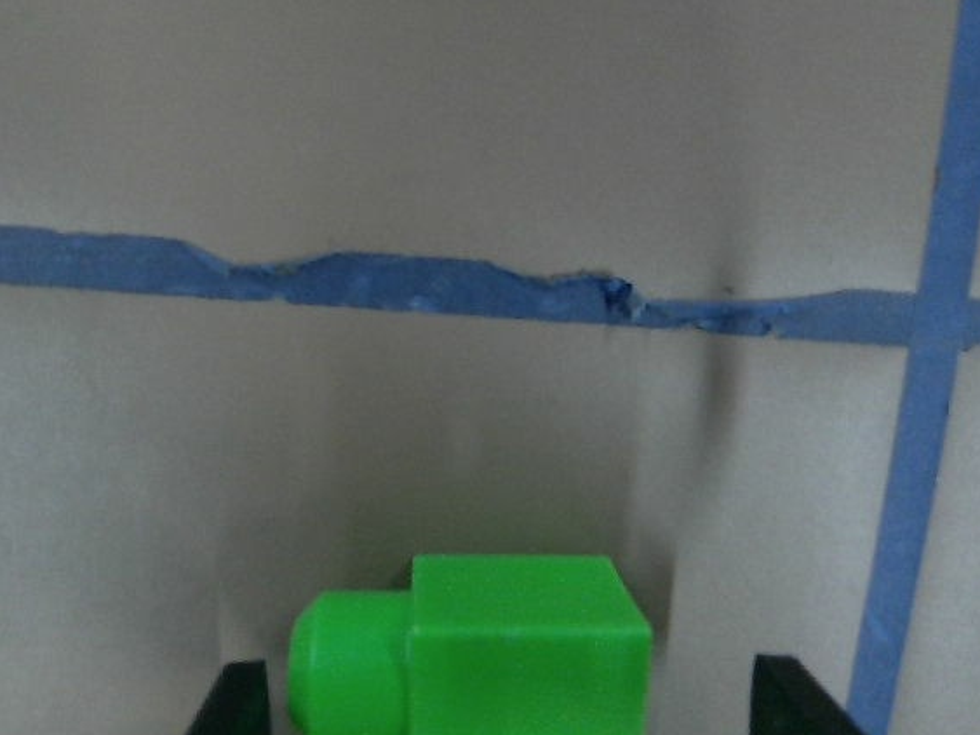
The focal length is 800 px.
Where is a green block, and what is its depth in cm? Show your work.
Location: (502, 674)
Edge pixels: (289, 680), (646, 680)
Size in the image = 646 - 289 = 357 px
Physical size ~ 5.8 cm
Depth = focal length * physical size / size in the image = 800 * 5.8 / 357 = 13.0 cm
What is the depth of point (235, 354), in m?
0.146
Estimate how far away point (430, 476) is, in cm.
15.2
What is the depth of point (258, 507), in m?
0.152
